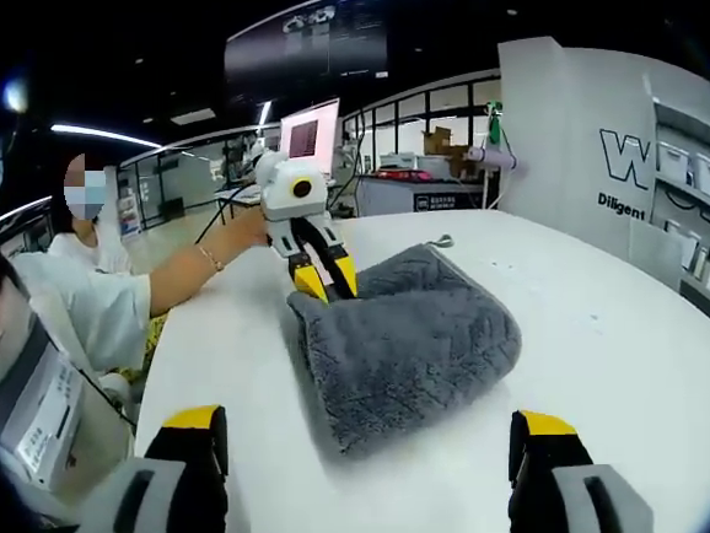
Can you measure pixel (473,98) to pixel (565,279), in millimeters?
3822
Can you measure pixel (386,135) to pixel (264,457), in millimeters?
5861
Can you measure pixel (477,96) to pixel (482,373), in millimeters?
4094
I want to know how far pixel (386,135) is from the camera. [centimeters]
512
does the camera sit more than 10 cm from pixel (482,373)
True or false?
True
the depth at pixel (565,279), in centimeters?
39
